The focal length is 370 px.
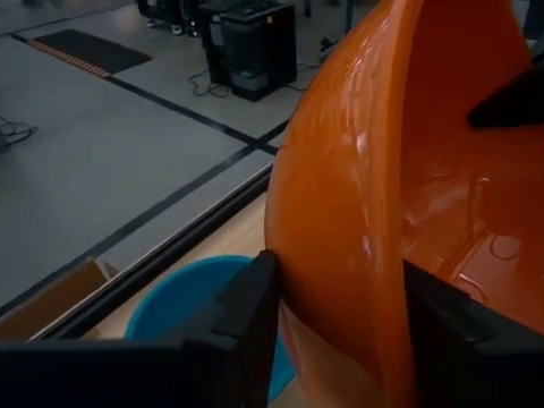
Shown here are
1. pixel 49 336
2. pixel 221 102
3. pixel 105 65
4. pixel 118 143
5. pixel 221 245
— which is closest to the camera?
pixel 49 336

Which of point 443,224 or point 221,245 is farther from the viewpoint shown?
point 221,245

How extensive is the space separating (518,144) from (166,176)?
6.641 feet

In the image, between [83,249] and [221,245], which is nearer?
[221,245]

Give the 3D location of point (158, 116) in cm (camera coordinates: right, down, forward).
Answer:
(-78.5, -61.0, 263.0)

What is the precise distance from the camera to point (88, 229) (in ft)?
5.967

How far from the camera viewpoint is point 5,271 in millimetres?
1652

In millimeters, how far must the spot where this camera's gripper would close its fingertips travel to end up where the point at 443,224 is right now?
122

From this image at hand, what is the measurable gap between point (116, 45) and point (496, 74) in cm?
418.1

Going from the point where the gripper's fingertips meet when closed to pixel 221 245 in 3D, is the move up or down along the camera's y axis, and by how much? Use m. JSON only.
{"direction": "down", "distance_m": 0.032}

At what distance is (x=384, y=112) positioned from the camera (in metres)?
0.073

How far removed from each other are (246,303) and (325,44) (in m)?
3.668

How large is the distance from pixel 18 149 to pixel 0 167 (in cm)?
19.4

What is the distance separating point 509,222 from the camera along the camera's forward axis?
7.90 inches

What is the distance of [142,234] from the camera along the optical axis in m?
1.760

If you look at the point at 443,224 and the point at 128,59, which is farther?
the point at 128,59

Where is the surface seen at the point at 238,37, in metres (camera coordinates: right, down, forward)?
(-0.221, -1.119, 2.505)

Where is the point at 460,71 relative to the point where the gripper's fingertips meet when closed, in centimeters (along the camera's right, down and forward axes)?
(8.3, -9.3, 8.4)

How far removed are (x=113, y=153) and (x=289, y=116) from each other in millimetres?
1126

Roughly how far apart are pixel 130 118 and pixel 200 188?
3.379 feet

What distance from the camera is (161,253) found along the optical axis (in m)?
0.451

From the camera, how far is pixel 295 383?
1.087 ft

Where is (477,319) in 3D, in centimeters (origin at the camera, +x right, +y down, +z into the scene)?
(3.7, 2.1, 6.3)

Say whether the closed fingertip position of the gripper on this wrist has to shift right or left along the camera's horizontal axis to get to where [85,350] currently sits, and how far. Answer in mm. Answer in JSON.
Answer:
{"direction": "left", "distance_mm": 38}

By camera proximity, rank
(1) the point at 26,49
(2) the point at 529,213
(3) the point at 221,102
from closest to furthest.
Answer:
(2) the point at 529,213, (3) the point at 221,102, (1) the point at 26,49

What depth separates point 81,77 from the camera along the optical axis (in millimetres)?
3243

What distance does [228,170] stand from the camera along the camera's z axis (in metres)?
2.083
